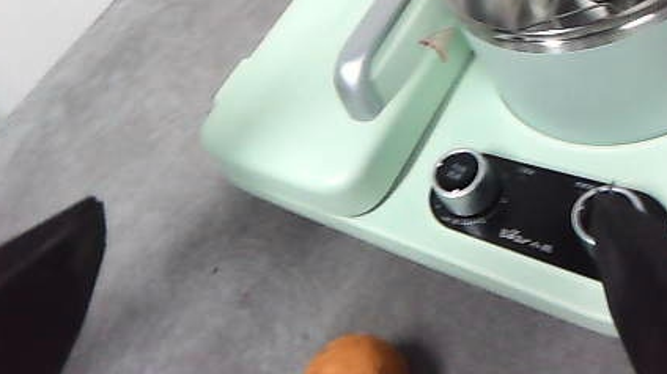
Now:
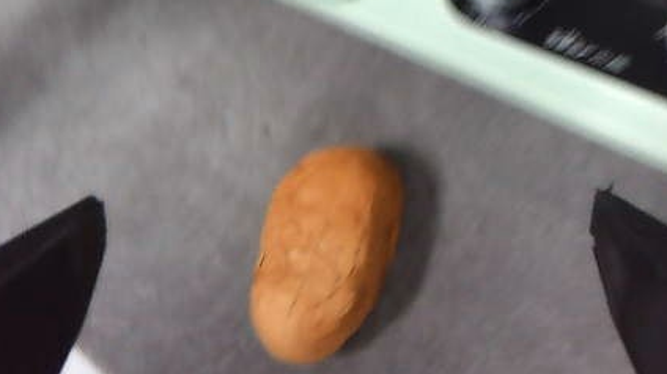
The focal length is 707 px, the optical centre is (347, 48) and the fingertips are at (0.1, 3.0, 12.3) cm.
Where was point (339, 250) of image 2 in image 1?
out of view
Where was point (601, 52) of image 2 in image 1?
[536, 240]
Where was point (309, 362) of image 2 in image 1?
out of view
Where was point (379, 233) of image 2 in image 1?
out of view
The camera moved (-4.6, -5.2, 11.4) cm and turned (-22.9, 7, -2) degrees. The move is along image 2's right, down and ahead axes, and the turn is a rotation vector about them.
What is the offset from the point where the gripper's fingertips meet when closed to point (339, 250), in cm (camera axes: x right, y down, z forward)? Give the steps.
Match in image 1: out of view, so can't triangulate
Depth by eye ≈ 28.4 cm
Right of the camera = (x - centre x) · depth / focal length = (339 - 347) · 28.4 / 707 = -0.3 cm
Down from the camera = (y - centre y) · depth / focal length = (250 - 48) · 28.4 / 707 = 8.1 cm
Offset = (right, down, depth) - fingertips = (-0.3, 8.1, 28.4) - (0.1, 3.0, 12.3) = (-0.4, 5.1, 16.1) cm
Between the fingers? no
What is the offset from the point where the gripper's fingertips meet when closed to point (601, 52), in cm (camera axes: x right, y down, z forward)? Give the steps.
Match in image 1: (536, 240)
Lens distortion: small
Corrected for the turn = (536, 240) rotated by (22.9, -7, 2) degrees = (440, -44)
Disparity in x = 440 - 601 = -161 px
Pixels from centre = 440 - 347 = 93 px
Depth = (focal length · move right - pixels from centre · move ahead) / disparity = (707 · (-4.6) - 93 · 11.4) / (-161) = (-3252.2 - 1060.2) / (-161) = -4312.4 / (-161) = 26.8 cm
Right of the camera = (x - centre x) · depth / focal length = (601 - 347) · 26.8 / 707 = 9.6 cm
Down from the camera = (y - centre y) · depth / focal length = (52 - 48) · 26.8 / 707 = 0.2 cm
Offset = (right, down, depth) - fingertips = (9.6, 0.2, 26.8) - (0.1, 3.0, 12.3) = (9.5, -2.8, 14.5) cm
Between the fingers? no
